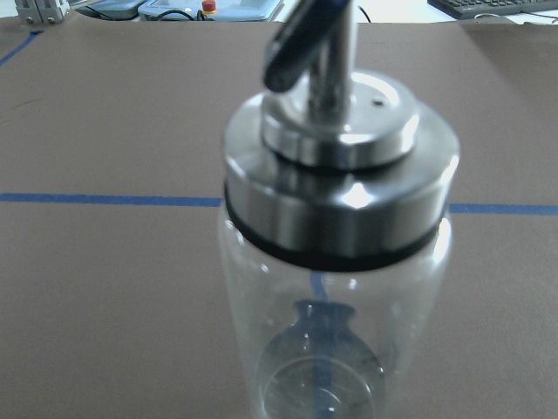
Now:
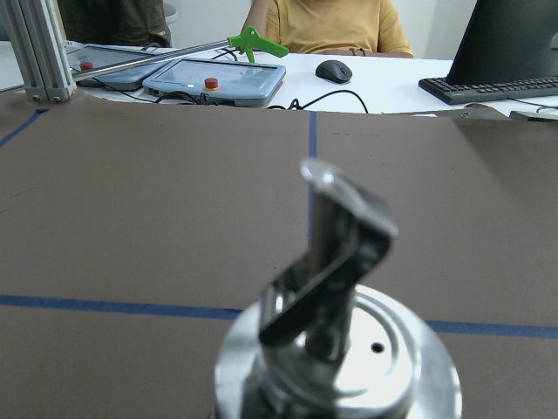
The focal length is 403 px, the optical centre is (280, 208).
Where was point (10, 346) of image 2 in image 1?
[24, 234]
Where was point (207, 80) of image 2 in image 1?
[204, 3]
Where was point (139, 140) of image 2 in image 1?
[137, 55]
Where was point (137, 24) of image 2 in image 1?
out of view
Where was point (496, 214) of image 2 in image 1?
[502, 110]
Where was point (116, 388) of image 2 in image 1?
[127, 264]
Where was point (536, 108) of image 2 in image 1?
[551, 20]
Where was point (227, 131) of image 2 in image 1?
[226, 44]
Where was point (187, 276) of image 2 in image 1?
[190, 172]
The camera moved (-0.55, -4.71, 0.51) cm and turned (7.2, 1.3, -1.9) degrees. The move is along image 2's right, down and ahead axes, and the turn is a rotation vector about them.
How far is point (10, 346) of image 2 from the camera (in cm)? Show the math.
In image 1: (24, 234)
Lens distortion: small
Corrected for the turn = (24, 234) rotated by (-7.2, -1.3, 1.9) degrees = (5, 277)
Parallax in y = 277 - 346 = -69 px
Pixels from centre = 277 - 208 = 69 px
Depth = (focal length * move down - pixels from centre * move ahead) / parallax = (403 * (-4.71) - 69 * 0.51) / (-69) = (-1898.13 - 35.19) / (-69) = -1933.32 / (-69) = 28.0 cm
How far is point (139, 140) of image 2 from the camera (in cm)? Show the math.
In image 1: (137, 55)
Lens distortion: small
Corrected for the turn = (137, 55) rotated by (-7.2, -1.3, 1.9) degrees = (137, 105)
Parallax in y = 105 - 140 = -35 px
Pixels from centre = 105 - 208 = -103 px
Depth = (focal length * move down - pixels from centre * move ahead) / parallax = (403 * (-4.71) - (-103) * 0.51) / (-35) = (-1898.13 - (-52.53)) / (-35) = -1845.6 / (-35) = 52.7 cm
